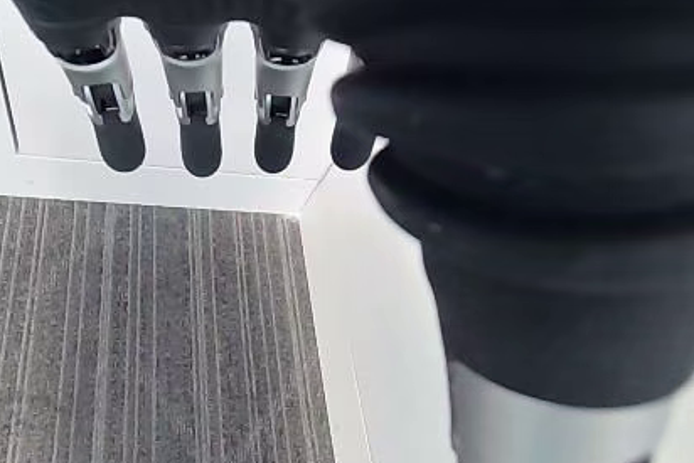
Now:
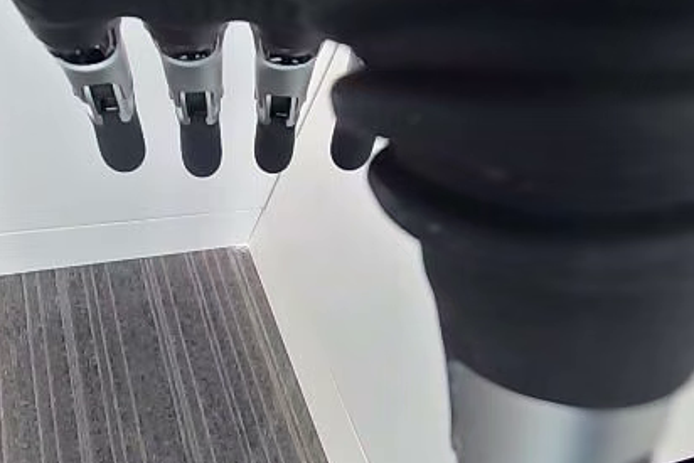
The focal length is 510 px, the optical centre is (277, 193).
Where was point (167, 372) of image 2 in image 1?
[191, 323]
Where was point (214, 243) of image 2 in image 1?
[265, 207]
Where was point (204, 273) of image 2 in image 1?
[248, 236]
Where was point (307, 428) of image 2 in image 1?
[319, 409]
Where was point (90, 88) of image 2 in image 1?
on the gripper
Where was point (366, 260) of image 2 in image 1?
[408, 252]
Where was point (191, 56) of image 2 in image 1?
on the gripper
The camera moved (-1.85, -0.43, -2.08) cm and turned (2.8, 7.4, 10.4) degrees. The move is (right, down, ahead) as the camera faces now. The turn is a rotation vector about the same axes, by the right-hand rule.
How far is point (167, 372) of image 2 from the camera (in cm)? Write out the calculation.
In image 1: (191, 323)
Lens distortion: small
Corrected for the turn = (191, 323) rotated by (-2.8, -7.4, -10.4) degrees = (149, 374)
Shift in x = 149 − 167 = -18 px
Pixels from centre = 149 − 277 = -128 px
Depth = (focal length × move right − pixels from centre × move ahead) / shift = (510 × (-1.85) − (-128) × (-2.08)) / (-18) = (-943.5 − 266.24) / (-18) = -1209.74 / (-18) = 67.2 cm
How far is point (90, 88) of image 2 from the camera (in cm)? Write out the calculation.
In image 1: it moves with the camera, so can't triangulate
Estimated depth ≈ 13.4 cm
